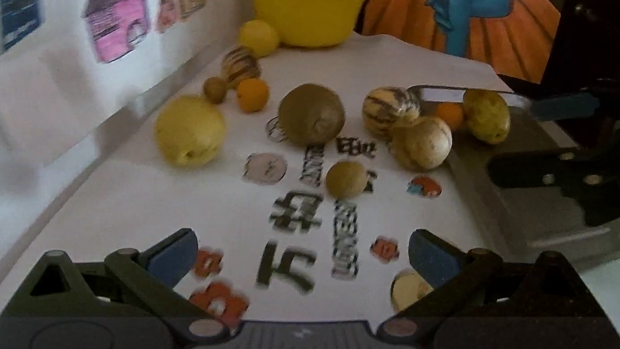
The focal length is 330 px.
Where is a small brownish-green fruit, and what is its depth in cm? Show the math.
Pixel: (345, 179)
Edges: (325, 180), (367, 180)
Size in the image = 367 - 325 = 42 px
Real size ~ 3.0 cm
Distance = focal length * real size / size in the image = 330 * 3.0 / 42 = 23.6 cm
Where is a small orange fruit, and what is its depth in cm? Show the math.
Pixel: (254, 92)
Edges: (253, 78), (253, 112)
Size in the image = 112 - 78 = 34 px
Real size ~ 3.4 cm
Distance = focal length * real size / size in the image = 330 * 3.4 / 34 = 33.0 cm
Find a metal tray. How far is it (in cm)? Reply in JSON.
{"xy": [522, 223], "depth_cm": 22.0}
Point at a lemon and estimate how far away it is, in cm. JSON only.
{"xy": [256, 34], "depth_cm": 45.5}
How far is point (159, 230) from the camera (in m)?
0.191
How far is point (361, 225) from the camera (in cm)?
21.3
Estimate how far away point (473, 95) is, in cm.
32.0
